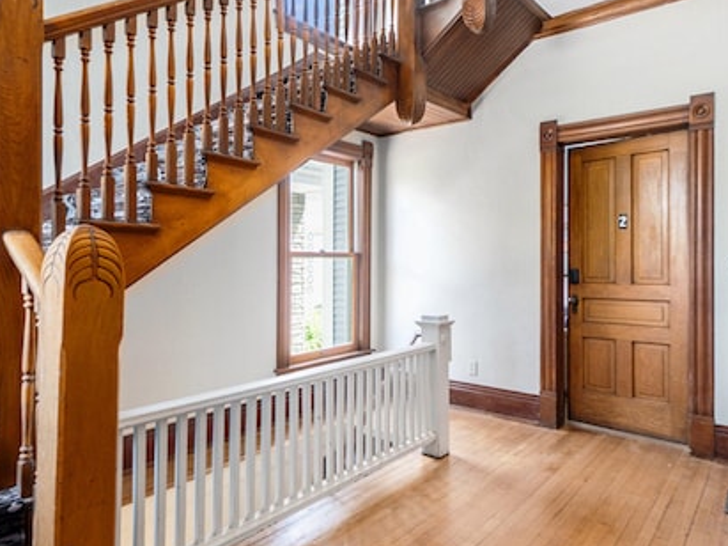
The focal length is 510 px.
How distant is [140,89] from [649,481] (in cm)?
362

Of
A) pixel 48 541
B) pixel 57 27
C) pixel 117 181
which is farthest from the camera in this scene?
pixel 117 181

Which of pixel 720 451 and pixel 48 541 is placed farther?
pixel 720 451

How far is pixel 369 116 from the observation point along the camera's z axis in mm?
2934

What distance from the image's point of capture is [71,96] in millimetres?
2594

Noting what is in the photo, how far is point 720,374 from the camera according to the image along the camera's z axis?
10.3ft

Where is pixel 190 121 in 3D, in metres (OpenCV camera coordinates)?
(-0.67, -0.59, 1.95)

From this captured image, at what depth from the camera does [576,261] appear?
3.85 m

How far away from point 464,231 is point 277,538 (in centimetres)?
283

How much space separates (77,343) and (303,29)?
7.00ft

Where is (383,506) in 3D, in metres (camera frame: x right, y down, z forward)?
(0.10, 1.18, 2.58)

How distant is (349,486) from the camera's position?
9.03 ft

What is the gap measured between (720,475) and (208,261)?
3.35 meters

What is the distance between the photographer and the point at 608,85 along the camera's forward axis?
355 cm

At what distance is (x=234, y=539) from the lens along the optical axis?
208 cm

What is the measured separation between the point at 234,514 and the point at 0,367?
1.20 metres

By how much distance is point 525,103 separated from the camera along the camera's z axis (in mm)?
3938

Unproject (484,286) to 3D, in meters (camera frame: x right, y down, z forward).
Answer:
(1.00, 0.11, 4.19)

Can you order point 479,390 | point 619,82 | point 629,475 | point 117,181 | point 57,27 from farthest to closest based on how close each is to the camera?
point 479,390 → point 619,82 → point 629,475 → point 117,181 → point 57,27

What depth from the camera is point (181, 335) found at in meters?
3.17

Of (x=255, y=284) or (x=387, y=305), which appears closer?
(x=255, y=284)

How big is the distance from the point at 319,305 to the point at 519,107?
2.34 meters
